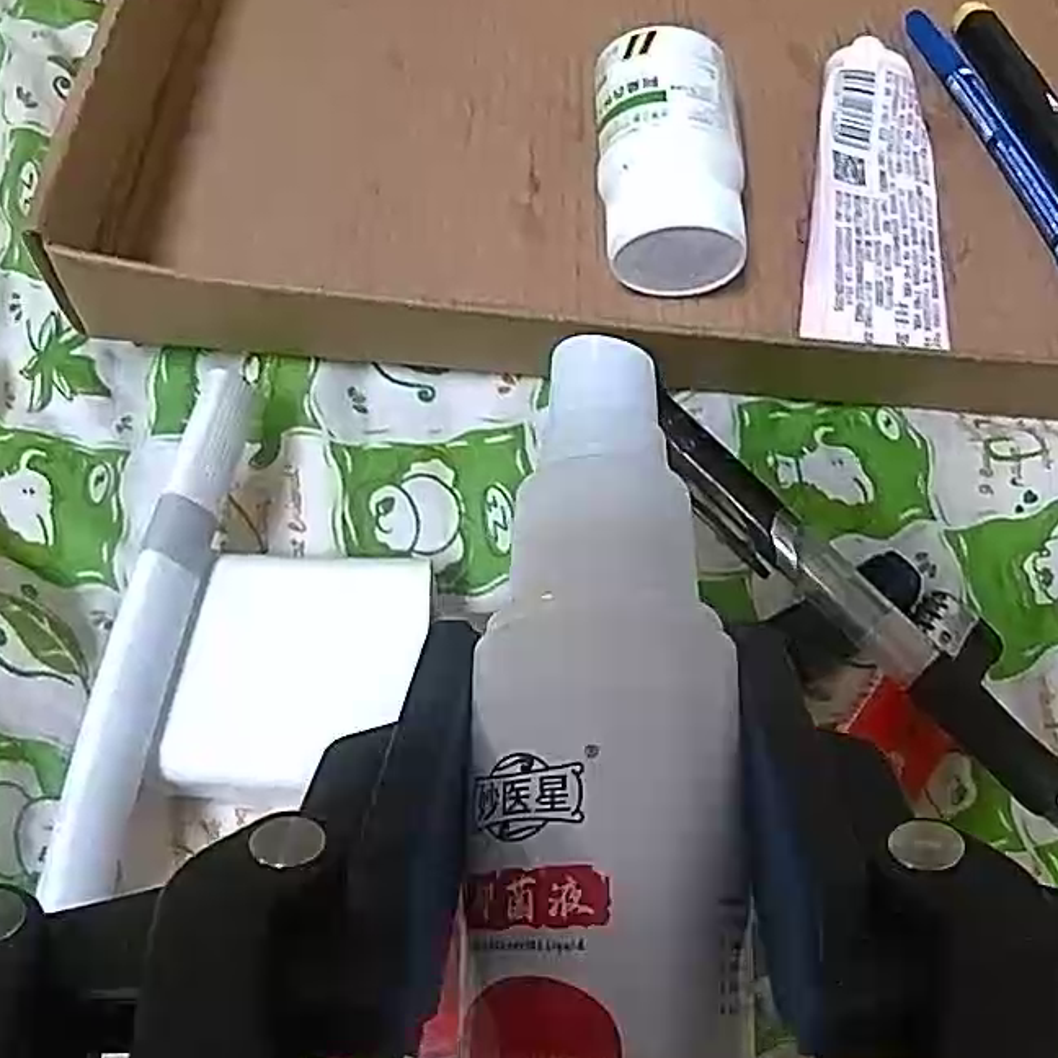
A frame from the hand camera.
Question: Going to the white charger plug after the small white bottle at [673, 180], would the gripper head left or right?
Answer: Left

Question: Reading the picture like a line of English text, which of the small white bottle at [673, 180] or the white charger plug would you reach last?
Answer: The small white bottle

